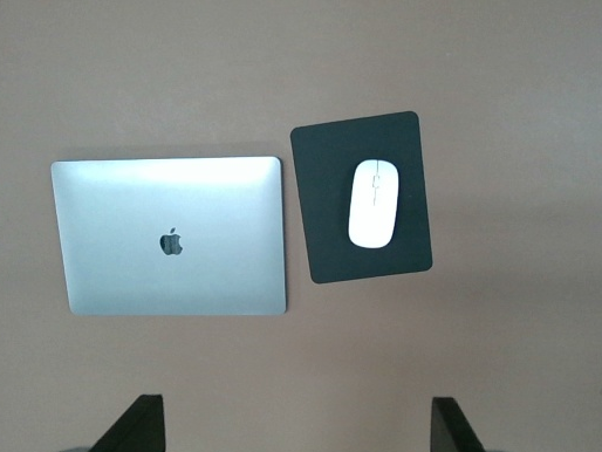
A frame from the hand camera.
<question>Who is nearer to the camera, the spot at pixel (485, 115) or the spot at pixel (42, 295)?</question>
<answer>spot at pixel (485, 115)</answer>
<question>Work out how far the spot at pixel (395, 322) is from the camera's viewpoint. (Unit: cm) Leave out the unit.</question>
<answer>61.4</answer>
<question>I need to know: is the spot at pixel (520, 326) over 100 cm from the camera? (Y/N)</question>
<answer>N</answer>
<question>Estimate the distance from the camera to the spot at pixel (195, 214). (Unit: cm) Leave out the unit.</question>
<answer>60.7</answer>
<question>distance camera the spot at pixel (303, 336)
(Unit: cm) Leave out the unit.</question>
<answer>62.8</answer>
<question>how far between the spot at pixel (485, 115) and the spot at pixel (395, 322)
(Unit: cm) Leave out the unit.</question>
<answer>29.5</answer>
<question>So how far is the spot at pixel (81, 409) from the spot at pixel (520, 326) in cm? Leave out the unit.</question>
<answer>64.5</answer>
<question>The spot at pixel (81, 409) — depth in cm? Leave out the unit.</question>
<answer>67.4</answer>
